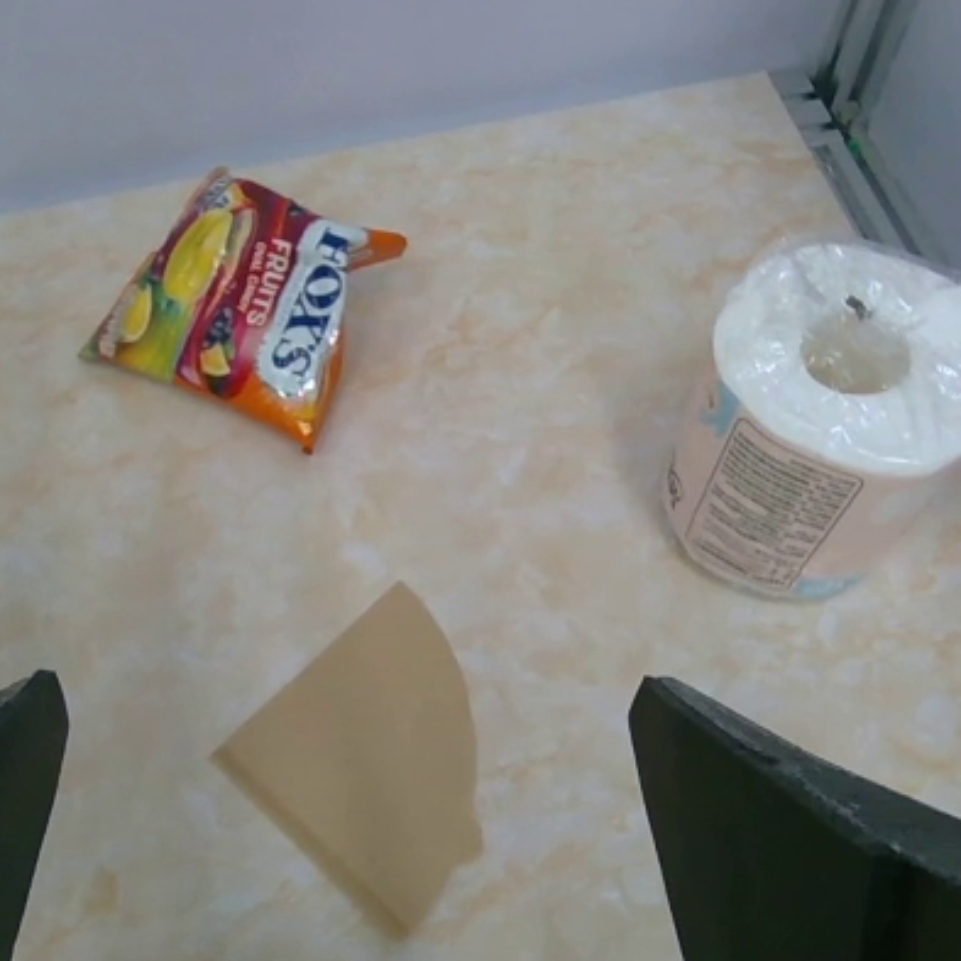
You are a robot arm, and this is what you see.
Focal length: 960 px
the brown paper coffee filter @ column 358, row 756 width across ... 0.107 m
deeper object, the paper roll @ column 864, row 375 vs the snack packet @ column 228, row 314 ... the snack packet
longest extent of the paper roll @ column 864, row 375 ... 0.142 m
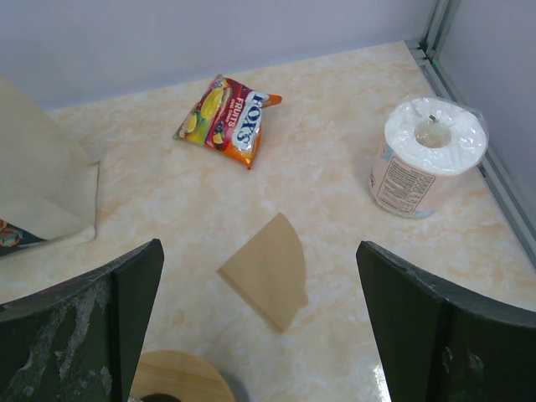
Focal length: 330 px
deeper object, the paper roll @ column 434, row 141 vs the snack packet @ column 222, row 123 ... the snack packet
